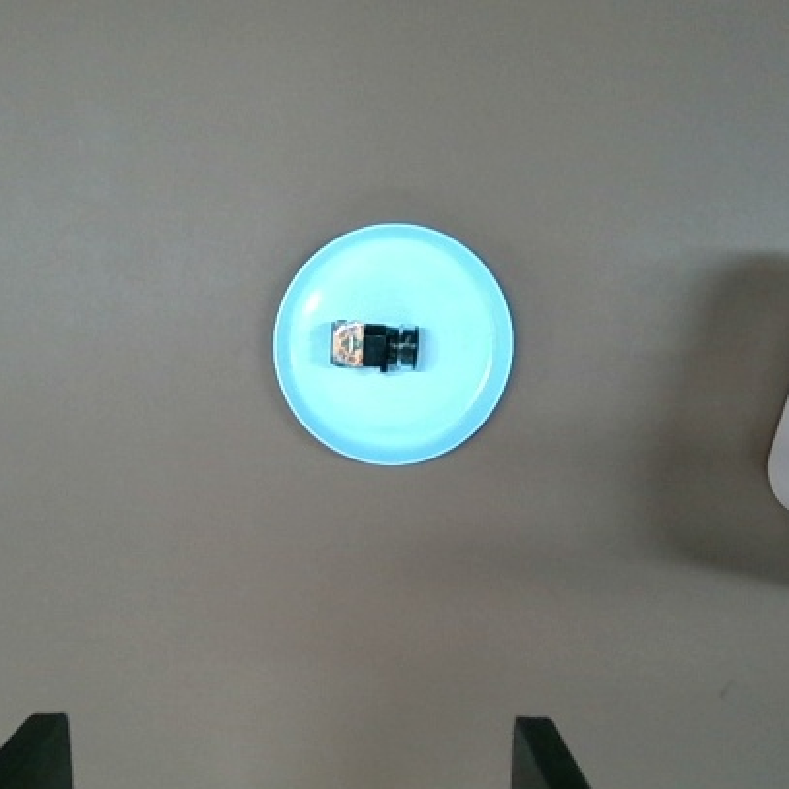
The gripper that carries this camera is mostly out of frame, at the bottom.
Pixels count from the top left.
How far off is the orange switch from whoever took this picture (centimetres)? Return JSON.
=> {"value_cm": 57.2}
Find the gripper-frame vertical offset from the pointing axis to the orange switch. Report lengths in centimetres. Return JSON. Positive means up.
=> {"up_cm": 12.1}
Which way to the orange switch from the tool tip, left or right? Return JSON.
=> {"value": "right"}
